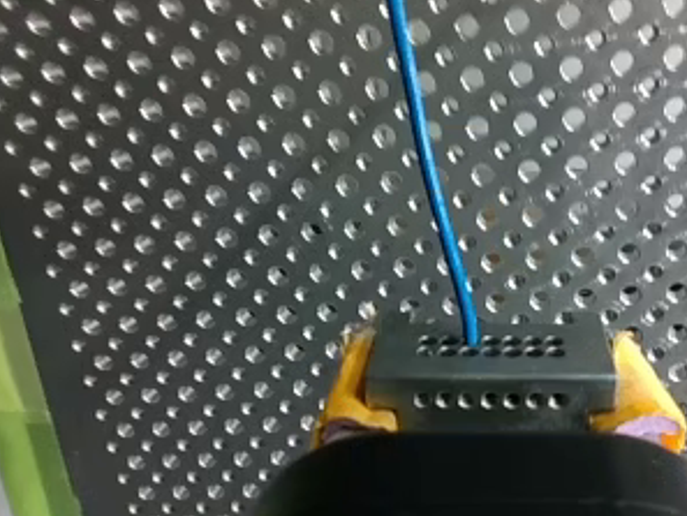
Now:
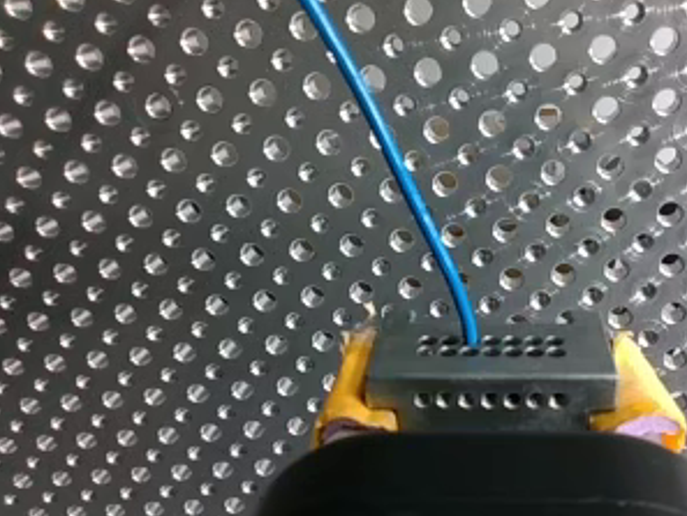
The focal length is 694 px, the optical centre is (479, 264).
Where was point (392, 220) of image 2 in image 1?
hidden
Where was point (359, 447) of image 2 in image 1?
on the gripper
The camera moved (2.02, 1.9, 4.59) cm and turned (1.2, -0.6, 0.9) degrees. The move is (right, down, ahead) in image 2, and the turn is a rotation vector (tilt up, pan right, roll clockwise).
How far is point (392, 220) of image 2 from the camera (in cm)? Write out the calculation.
Same point in image 1: hidden, so can't triangulate
Depth by eye ~ 26.4 cm
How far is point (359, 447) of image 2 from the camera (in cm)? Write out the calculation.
Same point in image 1: it moves with the camera, so can't triangulate
Depth by eye ~ 8.3 cm
